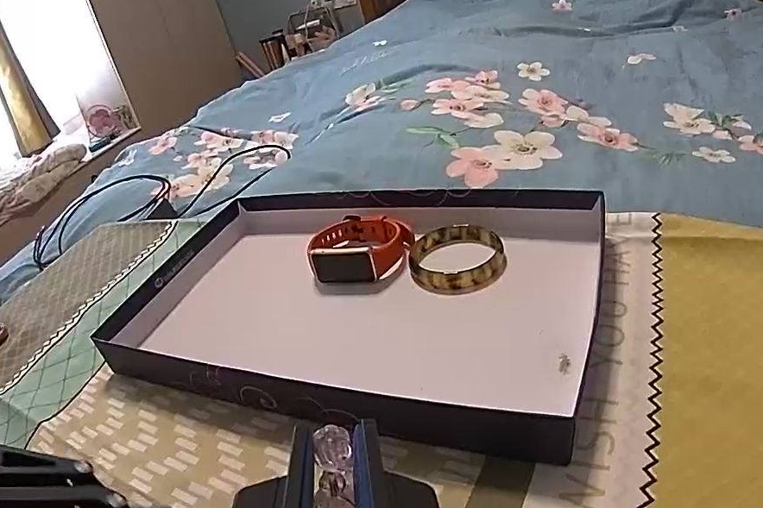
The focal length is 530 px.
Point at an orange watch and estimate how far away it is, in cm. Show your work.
Location: (352, 261)
Edge pixels: (307, 249), (408, 249)
Apparent span = 408 - 307 = 101 px
Real span ≈ 6.7 cm
Distance from the camera = focal length · real span / apparent span = 530 · 6.7 / 101 = 35.2 cm
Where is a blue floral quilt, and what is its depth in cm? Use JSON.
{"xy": [626, 78], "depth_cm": 79.3}
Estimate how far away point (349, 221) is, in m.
0.384
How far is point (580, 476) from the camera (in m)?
0.194
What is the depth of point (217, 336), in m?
0.347
